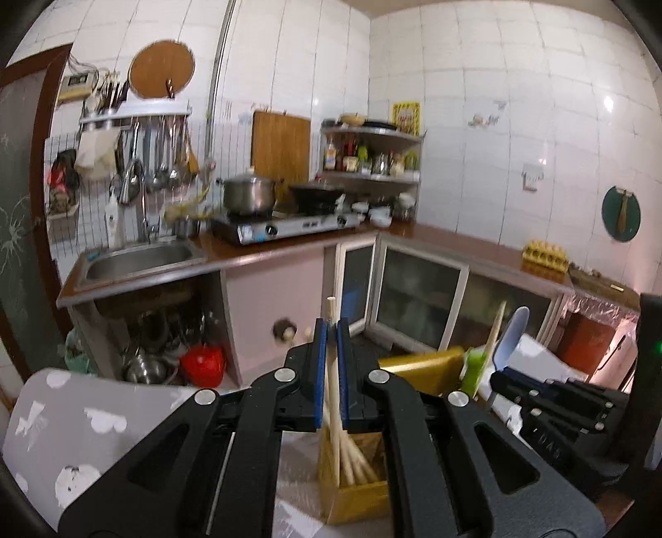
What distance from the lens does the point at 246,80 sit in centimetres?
116.2

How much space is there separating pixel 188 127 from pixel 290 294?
3.352 ft

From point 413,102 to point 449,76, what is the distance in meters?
0.379

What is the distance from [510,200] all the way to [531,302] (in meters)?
0.755

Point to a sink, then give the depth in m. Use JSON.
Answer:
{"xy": [137, 259], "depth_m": 0.801}

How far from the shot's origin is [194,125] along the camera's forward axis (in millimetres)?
1062

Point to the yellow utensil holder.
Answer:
(356, 493)

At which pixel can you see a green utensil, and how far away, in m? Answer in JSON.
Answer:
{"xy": [474, 366], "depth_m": 0.190}

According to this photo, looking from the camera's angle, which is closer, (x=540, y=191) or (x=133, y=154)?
(x=133, y=154)

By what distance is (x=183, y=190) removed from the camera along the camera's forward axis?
111.5cm

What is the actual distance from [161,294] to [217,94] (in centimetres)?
109.0

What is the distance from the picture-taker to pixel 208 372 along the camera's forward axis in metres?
0.950

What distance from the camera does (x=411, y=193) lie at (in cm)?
182.7

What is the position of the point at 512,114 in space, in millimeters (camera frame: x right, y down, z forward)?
(1184, -970, 1139)

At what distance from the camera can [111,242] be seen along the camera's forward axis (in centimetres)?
87.3

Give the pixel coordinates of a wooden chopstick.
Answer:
[333,368]

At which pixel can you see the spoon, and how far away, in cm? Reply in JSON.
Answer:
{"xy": [511, 337], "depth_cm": 15.7}

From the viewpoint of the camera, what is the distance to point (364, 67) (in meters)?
1.748

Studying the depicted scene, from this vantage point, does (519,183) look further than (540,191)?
Yes

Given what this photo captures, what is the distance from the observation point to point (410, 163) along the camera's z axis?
1.729m

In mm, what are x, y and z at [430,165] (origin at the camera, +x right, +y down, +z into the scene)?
(729, -717, 1682)
